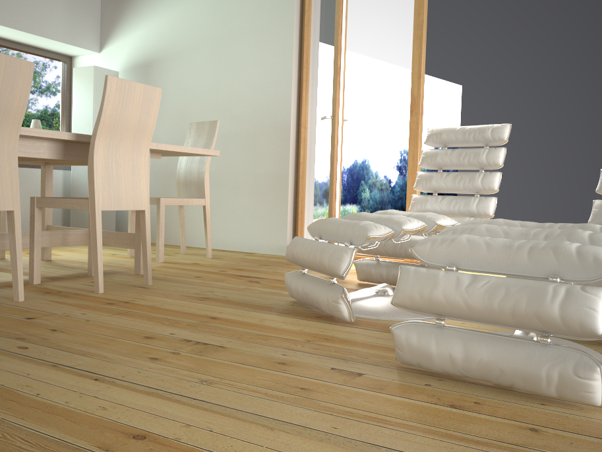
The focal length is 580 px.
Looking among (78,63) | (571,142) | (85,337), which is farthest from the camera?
(78,63)

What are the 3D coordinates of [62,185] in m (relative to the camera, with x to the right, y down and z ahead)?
(-2.18, -0.38, 5.38)

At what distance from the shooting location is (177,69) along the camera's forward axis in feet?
16.9

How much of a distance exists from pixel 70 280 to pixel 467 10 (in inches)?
122

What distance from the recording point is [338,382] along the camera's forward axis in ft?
5.17

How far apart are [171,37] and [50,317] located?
3571mm

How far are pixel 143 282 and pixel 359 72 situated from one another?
2269 cm

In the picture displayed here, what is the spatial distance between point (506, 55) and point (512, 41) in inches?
3.9

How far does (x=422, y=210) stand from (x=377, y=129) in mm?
22501

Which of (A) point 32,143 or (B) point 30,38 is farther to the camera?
(B) point 30,38

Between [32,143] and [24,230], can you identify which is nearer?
[32,143]

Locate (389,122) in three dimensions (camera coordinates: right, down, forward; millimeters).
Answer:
(3985, -4669, 26213)

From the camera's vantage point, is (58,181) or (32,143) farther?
(58,181)

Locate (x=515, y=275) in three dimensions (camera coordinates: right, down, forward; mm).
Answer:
(584, 135, 1588)

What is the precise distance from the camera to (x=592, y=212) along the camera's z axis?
2701 mm

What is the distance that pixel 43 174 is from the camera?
387 centimetres

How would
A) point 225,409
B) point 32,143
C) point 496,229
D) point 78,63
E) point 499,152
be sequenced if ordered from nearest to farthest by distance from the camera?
1. point 225,409
2. point 496,229
3. point 32,143
4. point 499,152
5. point 78,63

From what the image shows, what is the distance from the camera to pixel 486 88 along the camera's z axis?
3.97 meters

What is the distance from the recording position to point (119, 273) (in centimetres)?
342

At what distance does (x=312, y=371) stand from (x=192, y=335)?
552 mm

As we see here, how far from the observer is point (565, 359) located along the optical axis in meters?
1.42

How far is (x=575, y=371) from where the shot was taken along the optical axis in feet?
4.56

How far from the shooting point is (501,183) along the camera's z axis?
12.9 feet
